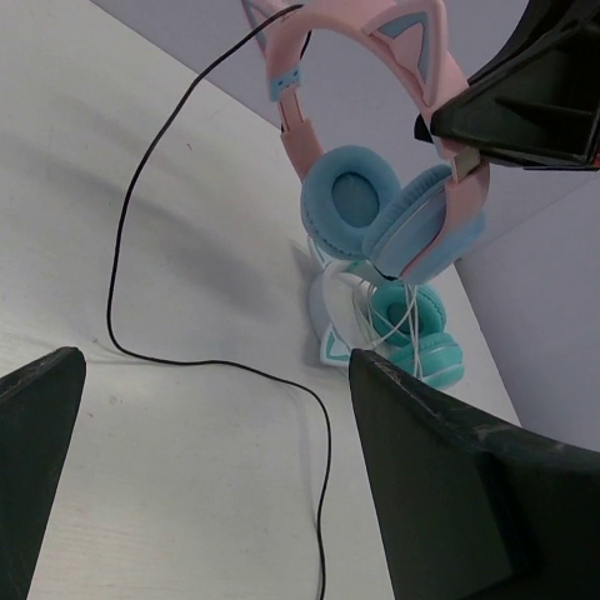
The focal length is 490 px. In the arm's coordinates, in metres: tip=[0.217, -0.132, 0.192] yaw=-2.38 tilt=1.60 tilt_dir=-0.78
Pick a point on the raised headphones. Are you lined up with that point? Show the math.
Raised headphones: at (348, 206)
Spot straight below the gripper: (5, 514)
Offset right in the image: about 0.141 m
Offset up in the image: about 0.222 m
Image right, in the arm's axes = (cos(yaw), sin(yaw)) = (cos(-2.38), sin(-2.38)) = (-0.724, -0.690)
Image up, in the arm's axes = (-sin(yaw), cos(yaw)) = (0.690, -0.724)
Move = offset right * image right + offset up * image up = 0.141 * (-0.724, -0.690) + 0.222 * (0.690, -0.724) = (0.051, -0.258) m
New position = tip + move = (0.217, -0.132) + (0.051, -0.258) = (0.268, -0.390) m
Length of the move = sqrt(0.051^2 + (-0.258)^2) = 0.263 m
Lined up (within 0.02 m)? 0.263 >= 0.02, so no
